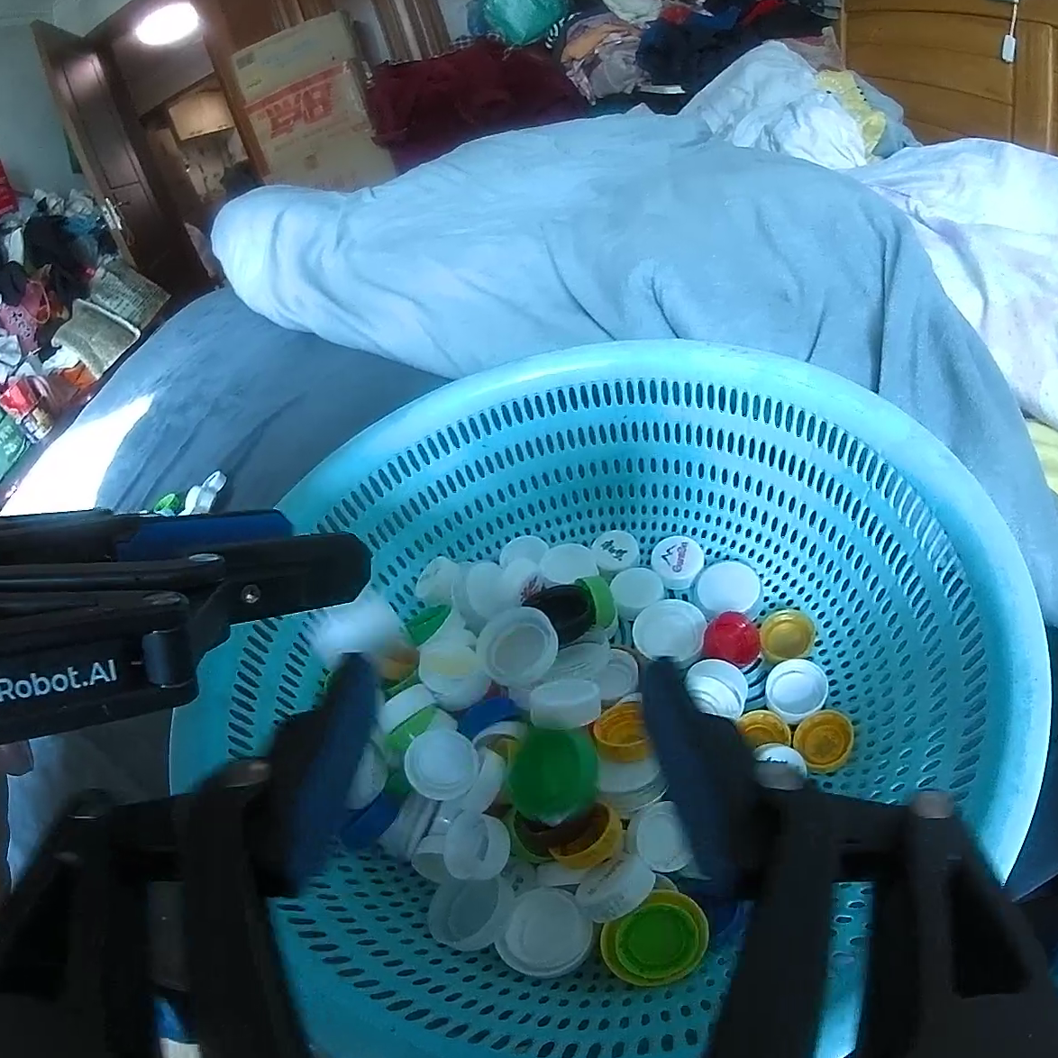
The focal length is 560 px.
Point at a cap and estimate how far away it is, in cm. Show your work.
Position in the image: (561, 710)
Edges: (527, 704), (601, 704)
Size in pixels = 601 - 527 = 74 px
True size ~ 3.4 cm
Depth = focal length * true size / size in pixels = 560 * 3.4 / 74 = 25.7 cm
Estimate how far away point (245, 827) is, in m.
0.060
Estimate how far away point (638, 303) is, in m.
0.391
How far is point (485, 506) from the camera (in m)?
0.351
